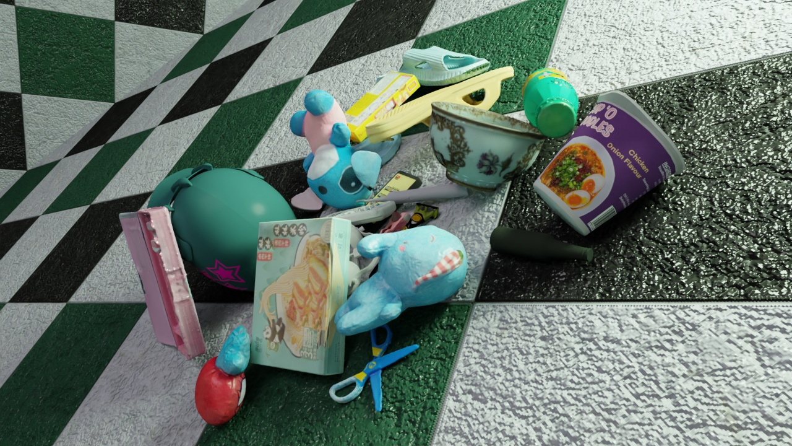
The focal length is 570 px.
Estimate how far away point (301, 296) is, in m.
0.724
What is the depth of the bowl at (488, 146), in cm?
76.4
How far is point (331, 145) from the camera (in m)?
0.881
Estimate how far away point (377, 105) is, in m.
0.973
